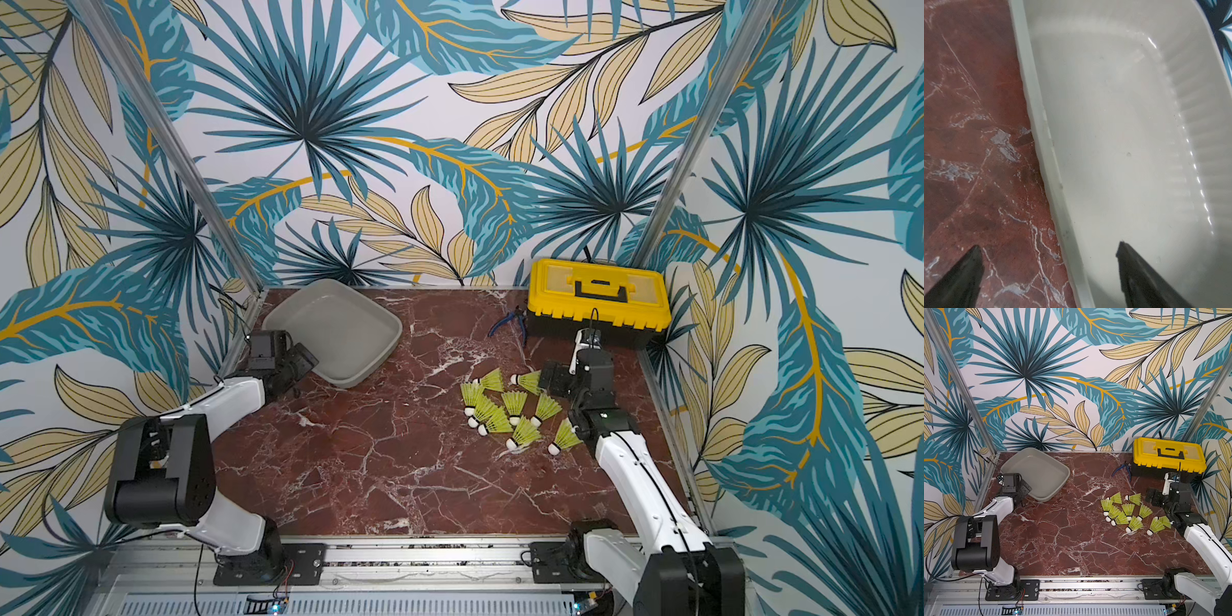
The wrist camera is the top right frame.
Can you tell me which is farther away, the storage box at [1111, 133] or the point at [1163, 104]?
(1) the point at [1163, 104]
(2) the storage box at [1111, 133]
(1) the point at [1163, 104]
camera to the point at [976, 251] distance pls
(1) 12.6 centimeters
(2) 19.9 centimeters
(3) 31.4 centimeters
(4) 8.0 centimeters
(4) 8.0 centimeters
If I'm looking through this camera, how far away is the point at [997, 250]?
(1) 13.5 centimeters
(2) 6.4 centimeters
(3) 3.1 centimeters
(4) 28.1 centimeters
(1) 13.5 centimeters
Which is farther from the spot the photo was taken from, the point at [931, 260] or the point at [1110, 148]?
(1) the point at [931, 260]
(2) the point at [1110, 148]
(2) the point at [1110, 148]
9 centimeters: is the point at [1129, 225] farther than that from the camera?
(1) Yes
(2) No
(1) Yes
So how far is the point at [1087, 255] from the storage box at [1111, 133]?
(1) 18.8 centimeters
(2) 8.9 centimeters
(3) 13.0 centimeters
(3) 13.0 centimeters
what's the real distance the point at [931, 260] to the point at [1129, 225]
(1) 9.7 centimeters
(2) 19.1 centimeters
(2) 19.1 centimeters
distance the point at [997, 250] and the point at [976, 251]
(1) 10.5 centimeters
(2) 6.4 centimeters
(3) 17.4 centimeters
(2) 6.4 centimeters
